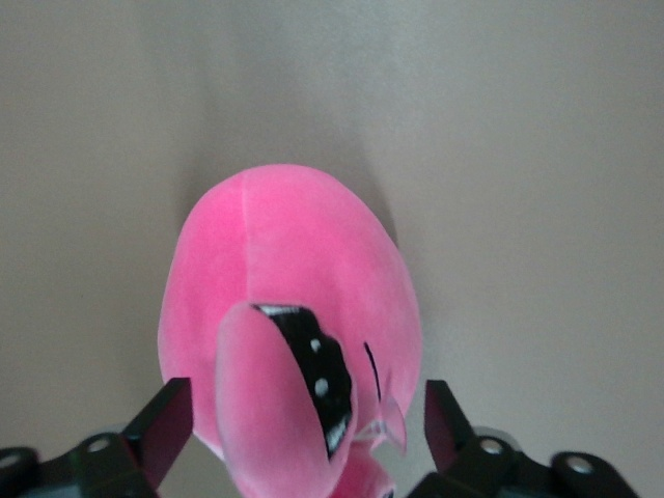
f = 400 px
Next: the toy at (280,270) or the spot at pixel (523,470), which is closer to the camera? the spot at pixel (523,470)
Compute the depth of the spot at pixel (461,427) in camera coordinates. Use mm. 117 mm
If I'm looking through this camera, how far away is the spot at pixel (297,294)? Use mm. 163 mm
